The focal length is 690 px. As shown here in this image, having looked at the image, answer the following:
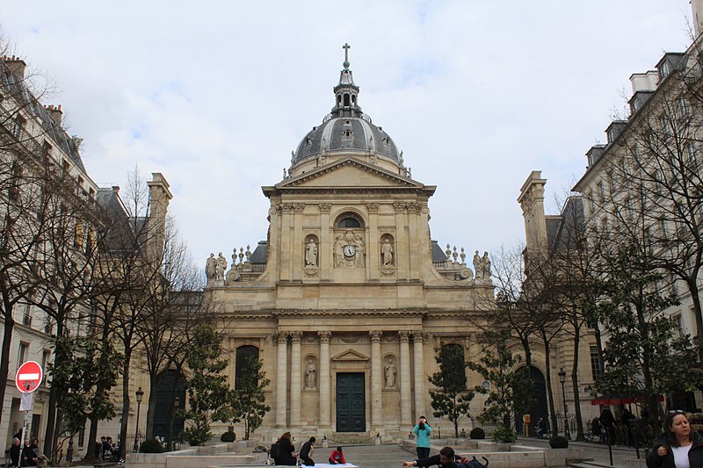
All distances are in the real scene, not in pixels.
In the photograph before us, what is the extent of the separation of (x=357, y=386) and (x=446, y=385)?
10526 millimetres

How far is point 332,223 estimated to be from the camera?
51.0 m

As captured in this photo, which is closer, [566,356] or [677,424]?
[677,424]

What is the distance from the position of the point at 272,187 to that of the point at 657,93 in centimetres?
3025

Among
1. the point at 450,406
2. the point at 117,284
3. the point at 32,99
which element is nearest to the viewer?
the point at 32,99

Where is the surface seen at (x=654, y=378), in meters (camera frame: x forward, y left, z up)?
(19.19, -8.46, -4.03)

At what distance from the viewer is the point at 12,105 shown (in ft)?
101

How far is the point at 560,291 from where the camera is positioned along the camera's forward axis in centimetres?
3172

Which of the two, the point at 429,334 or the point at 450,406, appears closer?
the point at 450,406

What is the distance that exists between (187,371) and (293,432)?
919cm

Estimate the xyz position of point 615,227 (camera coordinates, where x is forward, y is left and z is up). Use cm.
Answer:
(2353, -905, 21)

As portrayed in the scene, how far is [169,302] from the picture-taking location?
3284cm

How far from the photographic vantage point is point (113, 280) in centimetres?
2705

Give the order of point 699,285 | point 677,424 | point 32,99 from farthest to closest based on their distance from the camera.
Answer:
point 699,285 → point 32,99 → point 677,424

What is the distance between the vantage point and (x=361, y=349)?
161ft

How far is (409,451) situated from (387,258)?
62.8 ft

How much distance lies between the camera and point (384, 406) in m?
47.8

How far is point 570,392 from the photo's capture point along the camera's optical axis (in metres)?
47.4

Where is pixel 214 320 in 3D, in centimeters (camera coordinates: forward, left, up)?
(4353, 866, -551)

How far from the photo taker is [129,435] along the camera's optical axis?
4650 cm

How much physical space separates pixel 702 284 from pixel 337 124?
48.5 meters

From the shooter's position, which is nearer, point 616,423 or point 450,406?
point 616,423

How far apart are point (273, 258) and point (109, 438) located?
1803 cm
